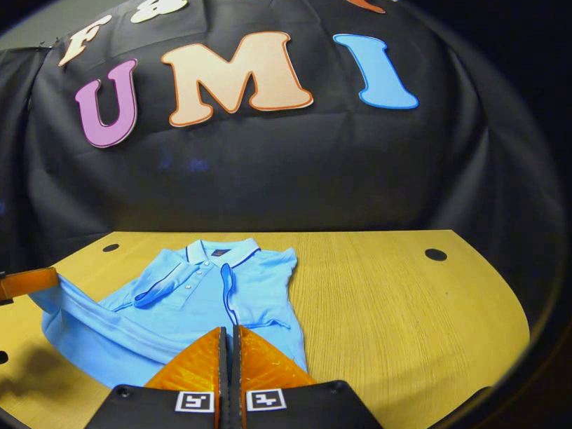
Question: What's the distance to the light blue polo shirt at pixel (201,289) from the camera position?
Answer: Approximately 336 millimeters

Question: Compute the depth of the table at pixel (397,303) in camera coordinates.
Answer: Approximately 292 millimeters

Question: Distance of the surface at (214,90) relative to the table at pixel (397,303)?
Answer: Approximately 639 millimeters

Question: depth from camera for the surface at (214,90)
Answer: Approximately 470 millimeters

Question: Which one is more in the foreground, the surface at (111,99) or the surface at (356,341)?
Answer: The surface at (356,341)

